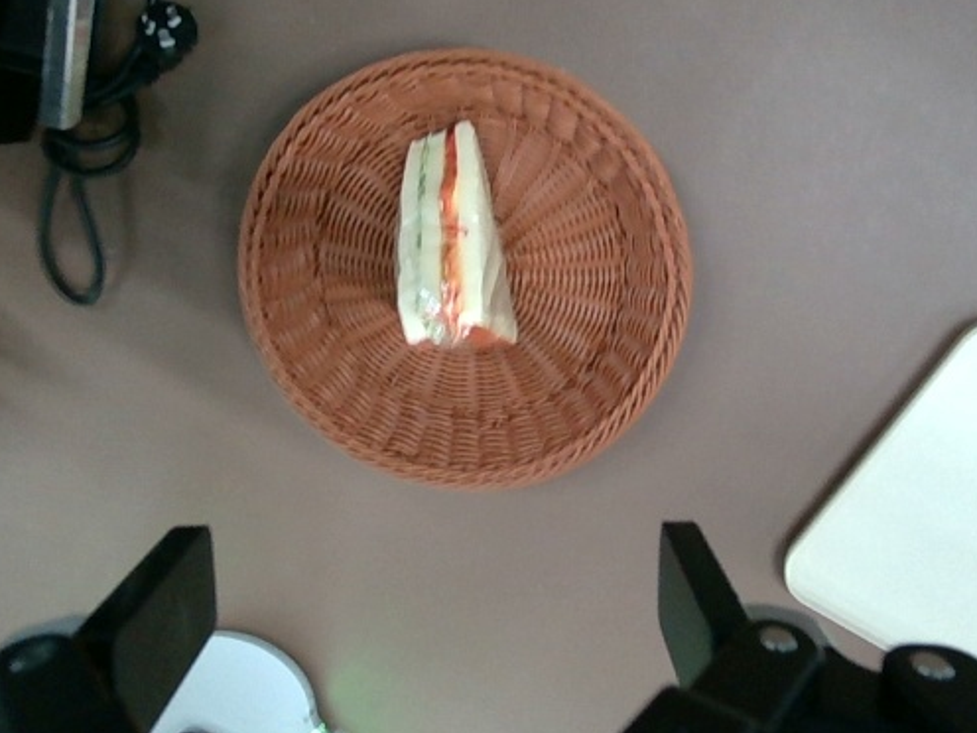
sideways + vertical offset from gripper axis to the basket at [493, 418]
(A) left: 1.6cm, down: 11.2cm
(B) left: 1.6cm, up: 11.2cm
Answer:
A
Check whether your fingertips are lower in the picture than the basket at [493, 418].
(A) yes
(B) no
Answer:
A
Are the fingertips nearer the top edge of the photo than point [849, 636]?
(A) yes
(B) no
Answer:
A
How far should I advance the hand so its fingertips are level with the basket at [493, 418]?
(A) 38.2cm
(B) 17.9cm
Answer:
A
